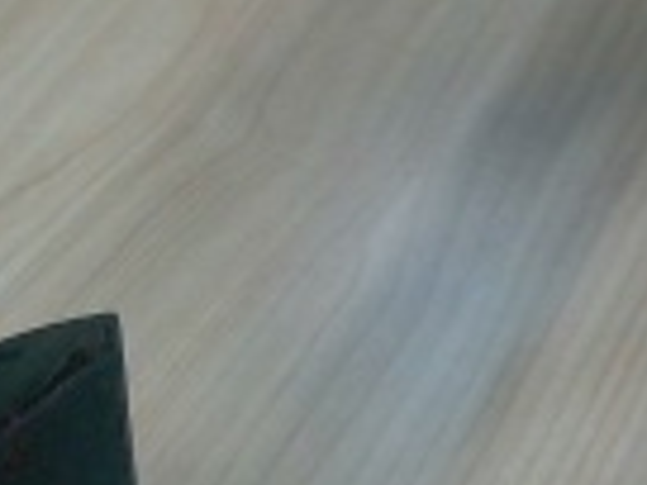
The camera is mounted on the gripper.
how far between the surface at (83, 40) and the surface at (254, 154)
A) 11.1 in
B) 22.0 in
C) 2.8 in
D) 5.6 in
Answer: C
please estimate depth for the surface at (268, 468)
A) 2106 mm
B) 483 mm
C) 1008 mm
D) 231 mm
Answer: D
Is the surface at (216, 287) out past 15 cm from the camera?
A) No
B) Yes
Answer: B
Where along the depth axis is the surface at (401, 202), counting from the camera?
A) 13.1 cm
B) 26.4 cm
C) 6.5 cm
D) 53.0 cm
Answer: B
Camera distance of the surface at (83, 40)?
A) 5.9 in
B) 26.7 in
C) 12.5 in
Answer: C
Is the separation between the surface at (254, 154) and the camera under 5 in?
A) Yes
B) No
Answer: B
